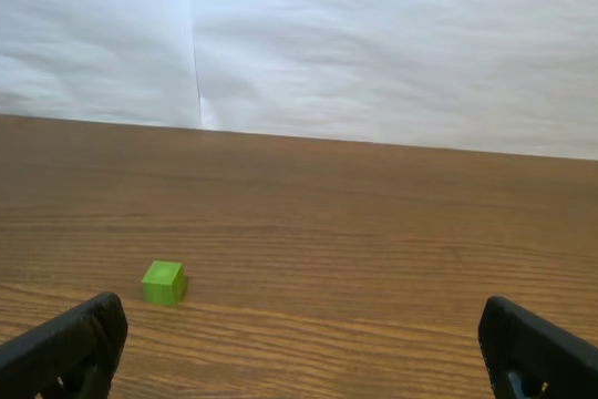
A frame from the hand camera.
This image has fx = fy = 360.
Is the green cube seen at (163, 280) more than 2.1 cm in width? Yes
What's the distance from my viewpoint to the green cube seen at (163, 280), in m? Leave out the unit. 0.302
